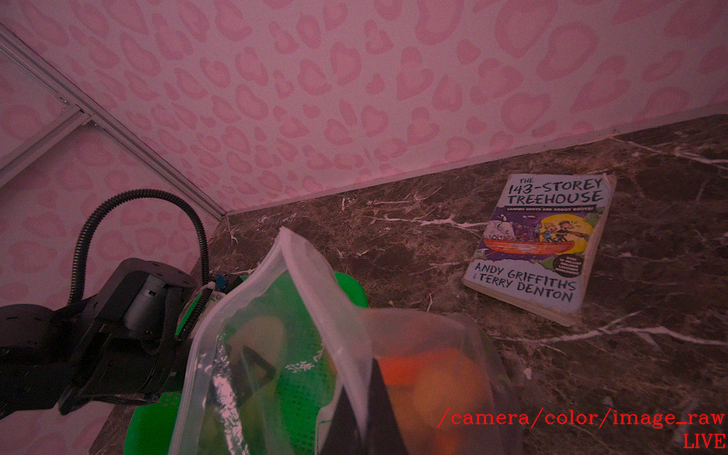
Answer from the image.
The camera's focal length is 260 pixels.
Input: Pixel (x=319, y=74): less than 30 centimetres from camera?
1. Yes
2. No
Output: 2. No
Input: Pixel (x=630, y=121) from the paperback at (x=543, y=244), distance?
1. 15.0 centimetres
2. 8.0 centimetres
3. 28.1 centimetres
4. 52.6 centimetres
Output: 3. 28.1 centimetres
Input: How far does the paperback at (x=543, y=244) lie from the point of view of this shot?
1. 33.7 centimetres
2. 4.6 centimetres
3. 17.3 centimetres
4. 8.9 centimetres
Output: 1. 33.7 centimetres
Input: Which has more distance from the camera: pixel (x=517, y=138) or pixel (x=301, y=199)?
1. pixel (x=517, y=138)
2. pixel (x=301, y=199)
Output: 2. pixel (x=301, y=199)
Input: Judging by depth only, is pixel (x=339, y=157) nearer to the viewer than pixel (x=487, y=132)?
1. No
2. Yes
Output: 1. No
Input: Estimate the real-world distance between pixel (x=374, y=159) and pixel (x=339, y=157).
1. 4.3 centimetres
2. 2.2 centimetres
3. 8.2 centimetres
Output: 3. 8.2 centimetres
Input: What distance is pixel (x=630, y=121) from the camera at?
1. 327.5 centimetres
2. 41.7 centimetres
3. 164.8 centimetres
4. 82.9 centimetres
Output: 2. 41.7 centimetres
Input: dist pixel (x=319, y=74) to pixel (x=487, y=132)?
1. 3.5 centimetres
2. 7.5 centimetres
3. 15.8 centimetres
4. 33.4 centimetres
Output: 4. 33.4 centimetres
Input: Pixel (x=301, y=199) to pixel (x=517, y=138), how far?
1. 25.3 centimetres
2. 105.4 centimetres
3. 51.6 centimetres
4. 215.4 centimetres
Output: 3. 51.6 centimetres
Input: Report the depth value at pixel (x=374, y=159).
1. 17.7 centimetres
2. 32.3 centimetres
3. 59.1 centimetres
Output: 3. 59.1 centimetres
